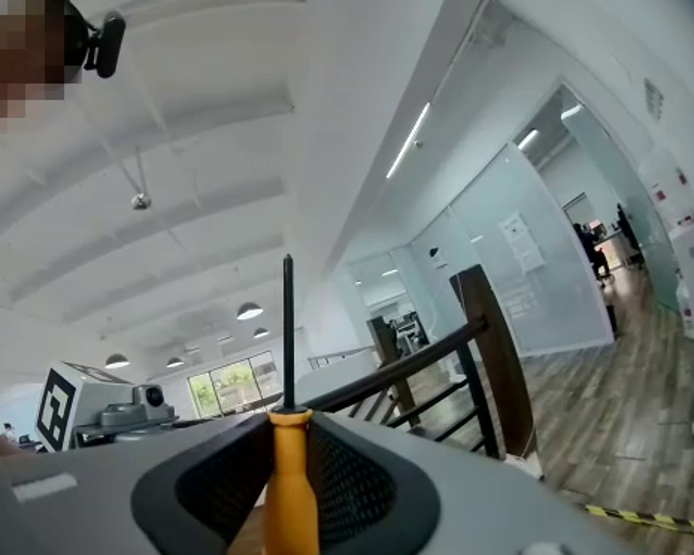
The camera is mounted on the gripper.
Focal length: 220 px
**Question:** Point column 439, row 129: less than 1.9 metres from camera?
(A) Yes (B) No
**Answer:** B

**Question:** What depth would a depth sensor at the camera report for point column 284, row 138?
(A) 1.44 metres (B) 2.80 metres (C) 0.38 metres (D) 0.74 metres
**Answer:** B

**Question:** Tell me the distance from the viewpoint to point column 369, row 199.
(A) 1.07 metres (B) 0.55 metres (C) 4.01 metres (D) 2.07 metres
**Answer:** D

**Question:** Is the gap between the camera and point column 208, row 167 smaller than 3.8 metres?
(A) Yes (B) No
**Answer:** A

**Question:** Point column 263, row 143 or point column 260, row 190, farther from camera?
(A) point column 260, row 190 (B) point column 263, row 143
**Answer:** A

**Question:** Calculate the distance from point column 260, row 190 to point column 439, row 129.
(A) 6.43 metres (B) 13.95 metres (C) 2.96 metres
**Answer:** C

